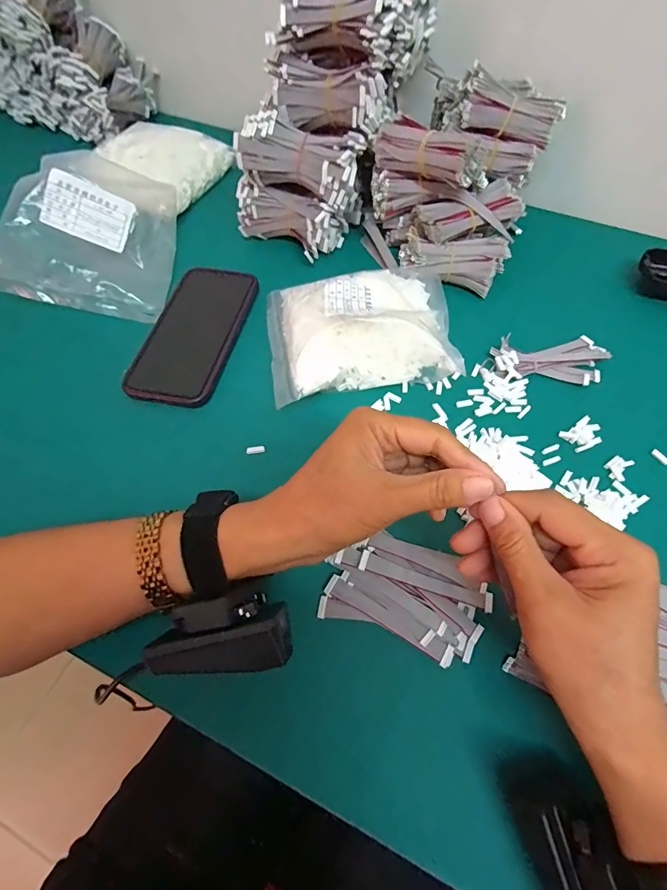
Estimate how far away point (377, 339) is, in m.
0.356
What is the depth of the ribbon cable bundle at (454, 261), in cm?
41.7
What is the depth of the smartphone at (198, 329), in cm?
39.0
